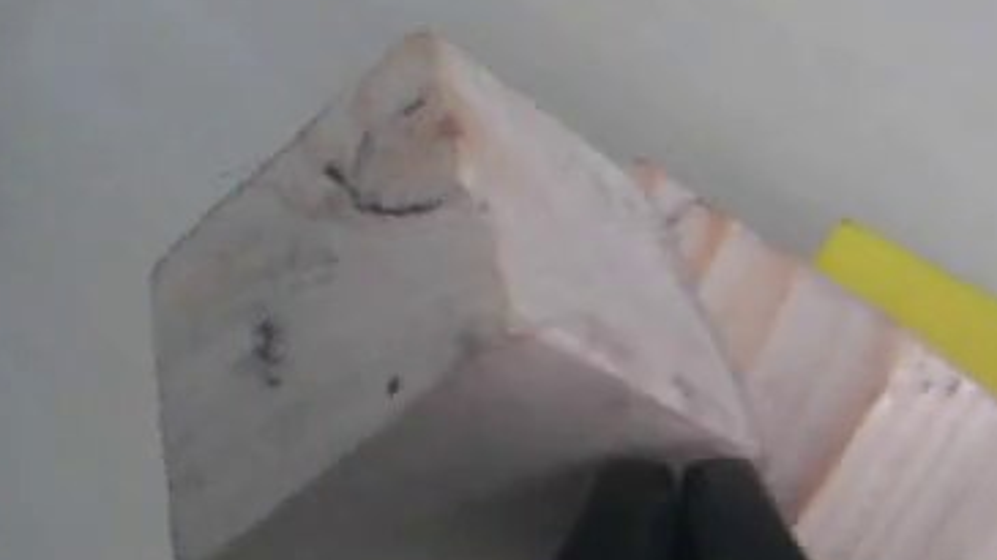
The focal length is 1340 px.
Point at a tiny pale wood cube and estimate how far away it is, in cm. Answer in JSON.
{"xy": [438, 310], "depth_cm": 11.1}
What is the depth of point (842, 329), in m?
0.135
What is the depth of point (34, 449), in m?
0.561
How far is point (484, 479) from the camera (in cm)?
11.6
